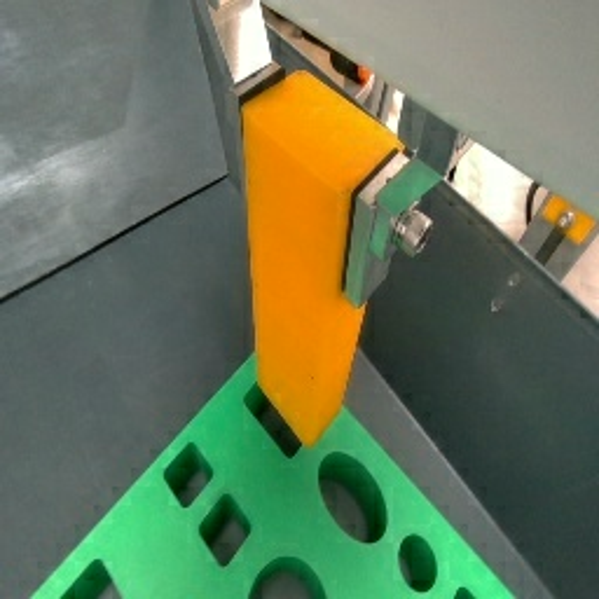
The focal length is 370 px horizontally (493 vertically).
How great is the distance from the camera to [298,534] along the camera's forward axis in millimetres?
245

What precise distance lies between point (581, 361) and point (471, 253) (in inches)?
3.49

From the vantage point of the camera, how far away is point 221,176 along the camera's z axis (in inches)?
18.70

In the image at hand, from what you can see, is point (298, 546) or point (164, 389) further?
point (164, 389)

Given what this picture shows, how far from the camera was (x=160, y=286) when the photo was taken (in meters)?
0.390

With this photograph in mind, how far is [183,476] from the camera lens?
287 mm

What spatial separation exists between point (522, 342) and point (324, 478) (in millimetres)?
175

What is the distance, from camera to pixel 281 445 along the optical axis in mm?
325

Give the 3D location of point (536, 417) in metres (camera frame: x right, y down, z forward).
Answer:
(0.183, 0.066, 0.270)

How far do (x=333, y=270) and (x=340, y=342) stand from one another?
1.93 inches

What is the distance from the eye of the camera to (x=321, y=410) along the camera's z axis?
20.6 cm

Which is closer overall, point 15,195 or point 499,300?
point 499,300

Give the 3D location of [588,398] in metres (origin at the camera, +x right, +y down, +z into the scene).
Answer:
(0.200, 0.050, 0.244)

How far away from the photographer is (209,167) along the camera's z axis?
467 millimetres

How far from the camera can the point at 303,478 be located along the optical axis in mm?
263

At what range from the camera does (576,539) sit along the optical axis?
26.7 cm

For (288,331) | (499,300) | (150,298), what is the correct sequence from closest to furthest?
(288,331)
(499,300)
(150,298)

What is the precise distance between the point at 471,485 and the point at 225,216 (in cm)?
33.7

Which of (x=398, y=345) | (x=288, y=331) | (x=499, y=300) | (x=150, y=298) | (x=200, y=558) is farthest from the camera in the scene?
(x=150, y=298)

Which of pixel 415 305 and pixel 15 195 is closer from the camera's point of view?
pixel 415 305

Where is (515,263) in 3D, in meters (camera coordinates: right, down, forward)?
(0.160, -0.020, 0.260)

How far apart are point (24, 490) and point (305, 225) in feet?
0.988

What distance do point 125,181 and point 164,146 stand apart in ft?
0.189
